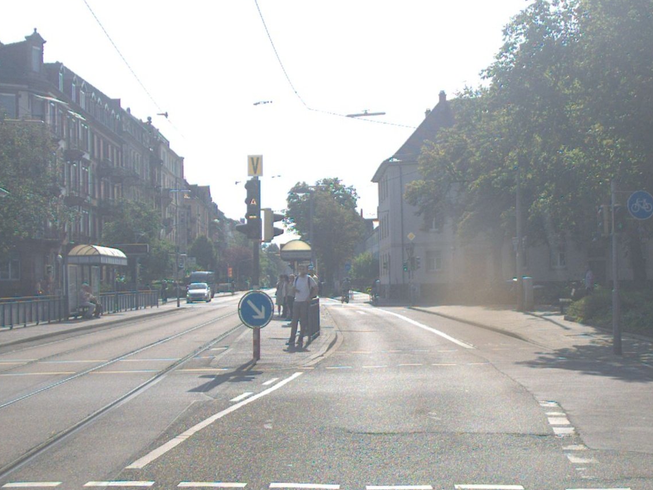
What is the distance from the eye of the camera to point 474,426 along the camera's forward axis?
9.65 metres

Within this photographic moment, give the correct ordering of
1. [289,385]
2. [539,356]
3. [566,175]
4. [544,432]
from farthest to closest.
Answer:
[566,175] > [539,356] > [289,385] > [544,432]

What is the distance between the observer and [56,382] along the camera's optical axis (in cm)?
1478

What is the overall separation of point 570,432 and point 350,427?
90.2 inches

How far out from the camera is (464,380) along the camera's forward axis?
14.3 meters

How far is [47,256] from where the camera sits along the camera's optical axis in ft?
233

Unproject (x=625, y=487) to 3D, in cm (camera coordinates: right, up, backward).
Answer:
(221, -171, -676)

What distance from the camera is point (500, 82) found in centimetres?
2501

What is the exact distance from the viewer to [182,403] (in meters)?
11.7

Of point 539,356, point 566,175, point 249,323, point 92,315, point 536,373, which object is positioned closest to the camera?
point 536,373

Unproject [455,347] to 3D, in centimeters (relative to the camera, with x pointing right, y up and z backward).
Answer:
(307, -232, -2201)

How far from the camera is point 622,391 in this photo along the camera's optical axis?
1244 cm

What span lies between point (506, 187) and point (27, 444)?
39.6 meters

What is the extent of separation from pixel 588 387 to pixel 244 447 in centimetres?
627

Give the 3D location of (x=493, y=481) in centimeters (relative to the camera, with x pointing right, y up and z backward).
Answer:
(128, -173, -706)

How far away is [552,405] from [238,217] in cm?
815

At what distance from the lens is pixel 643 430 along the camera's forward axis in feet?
30.7

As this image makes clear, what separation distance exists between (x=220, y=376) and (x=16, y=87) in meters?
59.9

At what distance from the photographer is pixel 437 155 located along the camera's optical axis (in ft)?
223

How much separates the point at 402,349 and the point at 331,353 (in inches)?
71.2

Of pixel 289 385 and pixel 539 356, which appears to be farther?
pixel 539 356

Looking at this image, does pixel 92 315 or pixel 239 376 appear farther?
pixel 92 315
